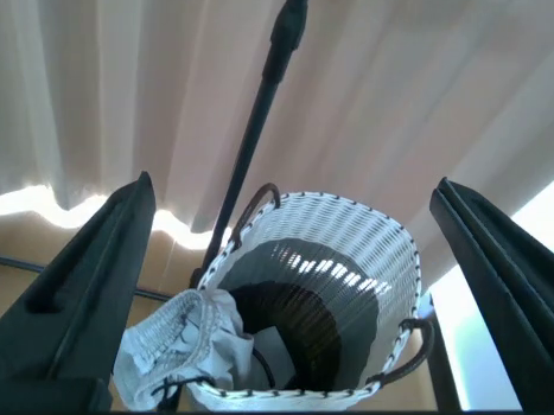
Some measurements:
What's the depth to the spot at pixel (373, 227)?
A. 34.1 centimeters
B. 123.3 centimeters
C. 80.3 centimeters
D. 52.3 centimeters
C.
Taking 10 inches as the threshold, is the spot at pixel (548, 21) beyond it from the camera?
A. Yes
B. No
A.
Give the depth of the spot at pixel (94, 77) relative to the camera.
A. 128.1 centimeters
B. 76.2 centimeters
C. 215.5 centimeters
B.
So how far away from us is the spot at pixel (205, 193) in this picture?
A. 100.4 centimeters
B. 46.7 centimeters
A.
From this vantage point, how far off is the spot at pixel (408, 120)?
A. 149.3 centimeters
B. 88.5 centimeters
B.
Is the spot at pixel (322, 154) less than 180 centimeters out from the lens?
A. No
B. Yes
B.
